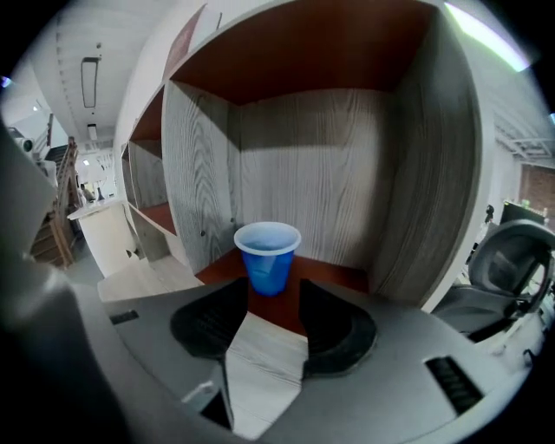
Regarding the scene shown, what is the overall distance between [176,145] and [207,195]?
83 mm

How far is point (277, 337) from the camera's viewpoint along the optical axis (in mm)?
285

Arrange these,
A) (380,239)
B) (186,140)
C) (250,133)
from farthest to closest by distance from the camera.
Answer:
(250,133), (380,239), (186,140)

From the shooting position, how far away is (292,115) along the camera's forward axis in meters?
0.162

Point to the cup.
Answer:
(267, 256)

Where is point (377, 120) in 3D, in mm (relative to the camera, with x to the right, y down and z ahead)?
(127, -123, 117)

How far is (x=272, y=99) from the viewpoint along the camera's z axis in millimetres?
163

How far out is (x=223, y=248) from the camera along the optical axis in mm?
232

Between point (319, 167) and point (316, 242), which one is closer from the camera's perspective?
point (319, 167)

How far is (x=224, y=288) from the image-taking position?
69 millimetres

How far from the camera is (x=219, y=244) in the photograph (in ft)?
0.730

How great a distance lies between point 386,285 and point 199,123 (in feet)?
0.992

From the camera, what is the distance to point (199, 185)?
166mm

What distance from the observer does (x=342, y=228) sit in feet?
0.607

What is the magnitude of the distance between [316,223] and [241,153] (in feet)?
0.592

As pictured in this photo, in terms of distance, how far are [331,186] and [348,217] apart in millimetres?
52

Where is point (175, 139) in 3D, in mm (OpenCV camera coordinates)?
(-121, -95, 119)

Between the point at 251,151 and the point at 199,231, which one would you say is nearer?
the point at 199,231
